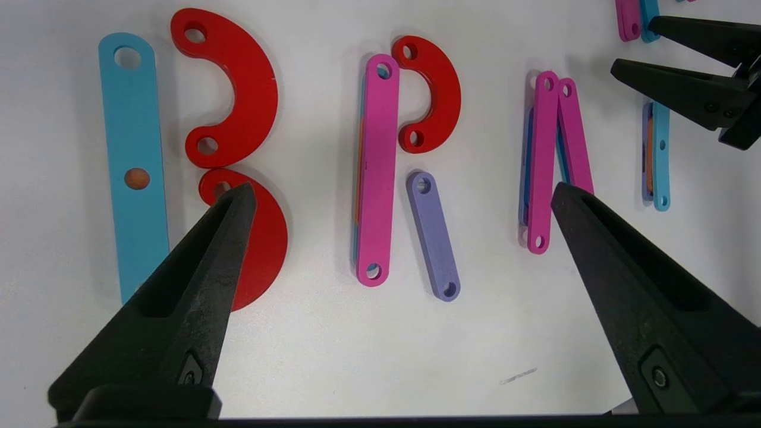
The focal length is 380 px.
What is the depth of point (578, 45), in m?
0.297
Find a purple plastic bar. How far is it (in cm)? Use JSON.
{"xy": [421, 183], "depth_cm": 24.2}
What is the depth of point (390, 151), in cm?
21.9
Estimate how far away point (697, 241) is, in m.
0.398
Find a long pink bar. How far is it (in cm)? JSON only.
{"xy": [548, 90], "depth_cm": 27.5}
